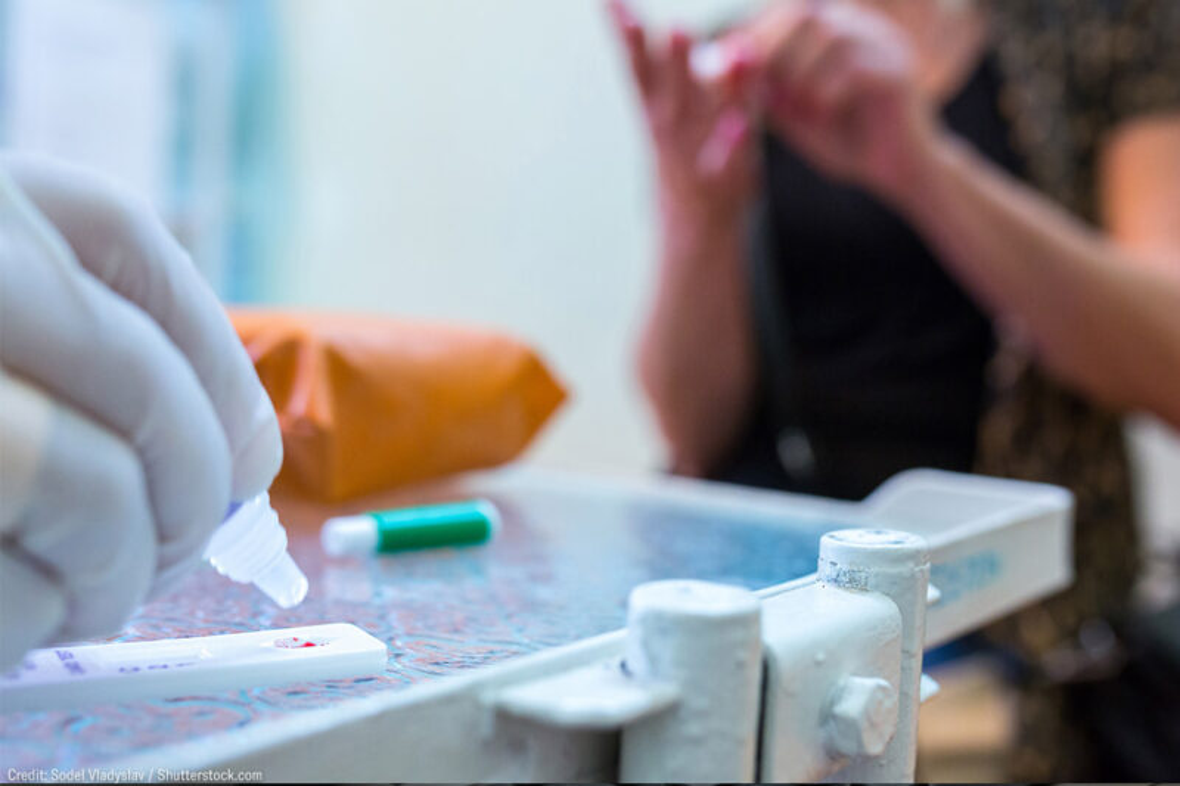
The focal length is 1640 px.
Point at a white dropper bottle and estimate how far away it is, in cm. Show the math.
Pixel: (257, 552)
Endpoints: (229, 512), (297, 605)
Span in pixels = sqrt((297 - 229)^2 + (605 - 512)^2) = 115 px
Actual span: about 2.7 cm
Distance from the camera = focal length * actual span / span in pixels = 1640 * 2.7 / 115 = 38.5 cm
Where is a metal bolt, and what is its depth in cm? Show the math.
Pixel: (862, 717)
Endpoints: (845, 755), (878, 677)
Span in pixels = sqrt((878 - 845)^2 + (755 - 677)^2) = 85 px
Actual span: about 1.8 cm
Distance from the camera = focal length * actual span / span in pixels = 1640 * 1.8 / 85 = 34.7 cm
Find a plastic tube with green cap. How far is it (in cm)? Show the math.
Pixel: (410, 528)
Endpoints: (320, 538), (499, 518)
Span in pixels = sqrt((499 - 320)^2 + (538 - 518)^2) = 180 px
Actual span: about 5.4 cm
Distance from the camera = focal length * actual span / span in pixels = 1640 * 5.4 / 180 = 49.2 cm
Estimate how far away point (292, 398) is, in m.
0.525
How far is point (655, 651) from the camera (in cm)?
33.1
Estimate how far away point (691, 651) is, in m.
0.327
